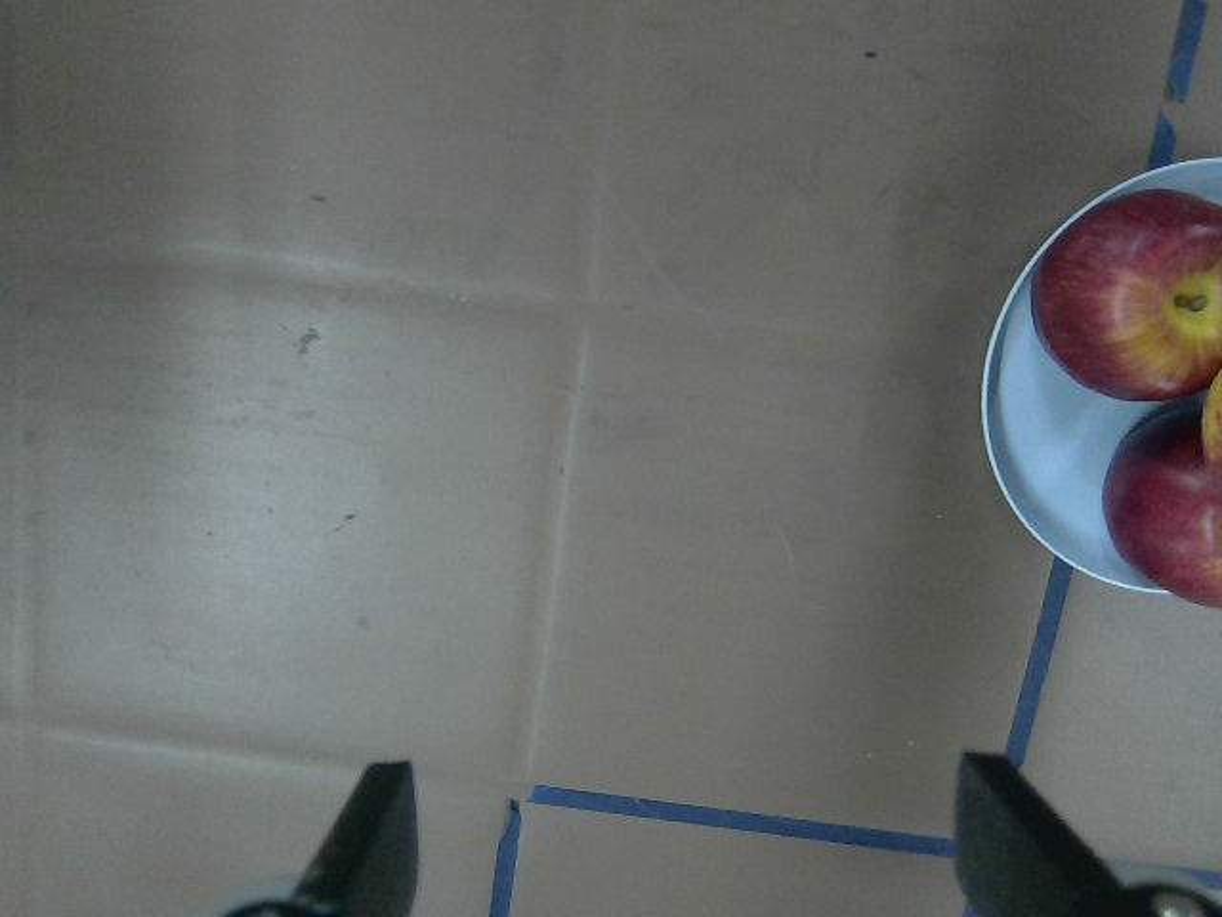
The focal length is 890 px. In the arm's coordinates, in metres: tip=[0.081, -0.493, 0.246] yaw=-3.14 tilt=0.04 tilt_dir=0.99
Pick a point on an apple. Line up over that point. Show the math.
Apple: pixel (1127, 287)
Spot straight below the gripper: (653, 508)
Gap right in the image ~ 0.169 m
Gap up in the image ~ 0.093 m
Image right, in the arm's axes = (cos(yaw), sin(yaw)) = (cos(-3.14), sin(-3.14)) = (-1.000, -0.002)
Image up, in the arm's axes = (-sin(yaw), cos(yaw)) = (0.002, -1.000)
Move = gap right * image right + gap up * image up = 0.169 * (-1.000, -0.002) + 0.093 * (0.002, -1.000) = (-0.169, -0.093) m
Target = tip + move = (0.081, -0.493) + (-0.169, -0.093) = (-0.088, -0.586) m
Length of the move = sqrt((-0.169)**2 + (-0.093)**2) = 0.193 m
Already lined up (within 0.02 m)? 0.193 >= 0.02, so no
